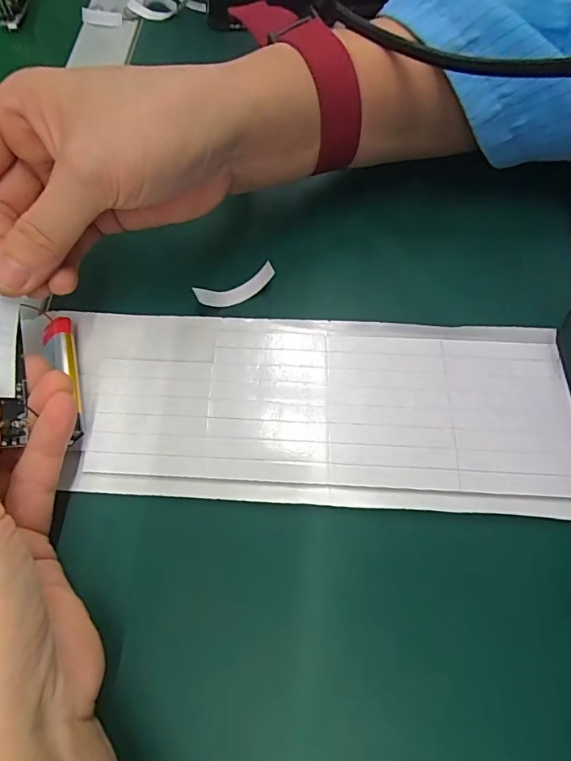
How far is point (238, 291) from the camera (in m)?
0.228
